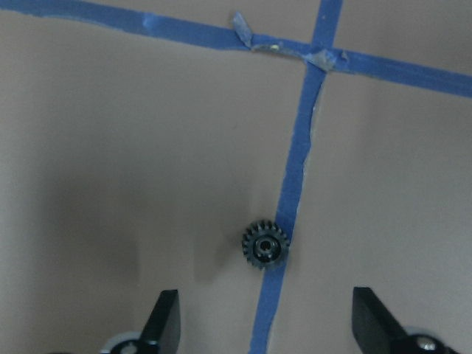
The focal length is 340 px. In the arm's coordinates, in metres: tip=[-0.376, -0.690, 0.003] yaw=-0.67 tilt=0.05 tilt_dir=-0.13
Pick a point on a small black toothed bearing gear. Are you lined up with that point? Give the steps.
Small black toothed bearing gear: at (266, 243)
Spot straight below the gripper: (261, 288)
Offset right in the picture ≈ 0.003 m
Offset up in the picture ≈ 0.024 m
Picture right, in the arm's axes = (cos(yaw), sin(yaw)) = (cos(-0.67), sin(-0.67)) = (0.784, -0.621)
Picture up, in the arm's axes = (-sin(yaw), cos(yaw)) = (0.621, 0.784)
Move = offset right × picture right + offset up × picture up = 0.003 × (0.784, -0.621) + 0.024 × (0.621, 0.784) = (0.017, 0.017) m
New position = tip + move = (-0.376, -0.690) + (0.017, 0.017) = (-0.359, -0.673) m
Distance to move = √(0.017² + 0.017²) = 0.024 m
Lined up (within 0.02 m)? 0.024 ≥ 0.02, so no
